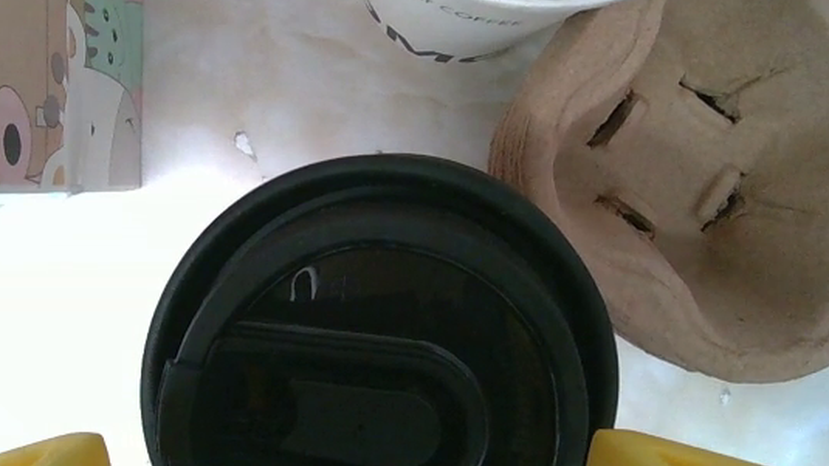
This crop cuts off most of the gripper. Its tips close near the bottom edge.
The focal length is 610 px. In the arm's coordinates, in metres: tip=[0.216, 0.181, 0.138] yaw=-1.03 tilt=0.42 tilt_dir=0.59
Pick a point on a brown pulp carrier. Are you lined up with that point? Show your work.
Brown pulp carrier: at (687, 194)
Spot straight below the gripper: (350, 449)
Offset right in the picture ≈ 0.103 m
Offset up in the picture ≈ 0.043 m
Picture right, in the arm's axes = (cos(yaw), sin(yaw)) = (cos(-1.03), sin(-1.03)) = (0.515, -0.857)
Picture up, in the arm's axes = (-sin(yaw), cos(yaw)) = (0.857, 0.515)
Move = offset right · picture right + offset up · picture up = 0.103 · (0.515, -0.857) + 0.043 · (0.857, 0.515) = (0.090, -0.066) m
Target = tip + move = (0.216, 0.181) + (0.090, -0.066) = (0.306, 0.115) m
Distance to move = √(0.090² + (-0.066)²) = 0.112 m
Lined up (within 0.02 m)? 0.112 ≥ 0.02, so no
